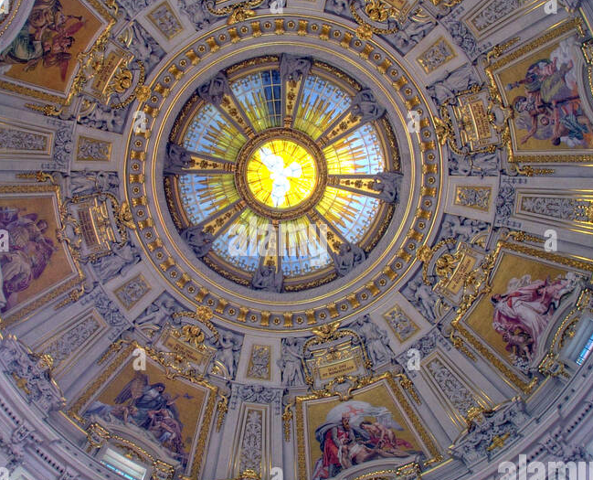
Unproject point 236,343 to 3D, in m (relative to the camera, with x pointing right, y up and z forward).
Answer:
(-2.60, -4.46, 36.33)

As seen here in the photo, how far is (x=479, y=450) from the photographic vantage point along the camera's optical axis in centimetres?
3222

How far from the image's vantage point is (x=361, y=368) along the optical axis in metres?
35.9

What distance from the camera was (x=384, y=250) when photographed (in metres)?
37.2

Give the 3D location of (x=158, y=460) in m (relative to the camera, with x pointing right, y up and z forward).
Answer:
(-5.33, -8.51, 32.26)

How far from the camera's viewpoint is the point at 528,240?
34.7 metres

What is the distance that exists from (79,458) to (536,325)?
18.2 metres

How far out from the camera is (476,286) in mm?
35370

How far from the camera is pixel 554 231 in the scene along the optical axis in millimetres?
33766

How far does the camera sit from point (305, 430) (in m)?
34.9

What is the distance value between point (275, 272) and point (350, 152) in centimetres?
630

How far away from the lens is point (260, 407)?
3525 centimetres

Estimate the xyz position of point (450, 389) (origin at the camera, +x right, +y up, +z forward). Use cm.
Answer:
(629, -608, 3447)

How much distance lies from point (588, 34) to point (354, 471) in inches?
728

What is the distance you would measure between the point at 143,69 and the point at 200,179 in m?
5.51

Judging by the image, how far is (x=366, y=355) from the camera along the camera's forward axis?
36052 millimetres

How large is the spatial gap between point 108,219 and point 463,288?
15.1 metres

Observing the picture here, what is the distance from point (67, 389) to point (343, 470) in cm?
1132
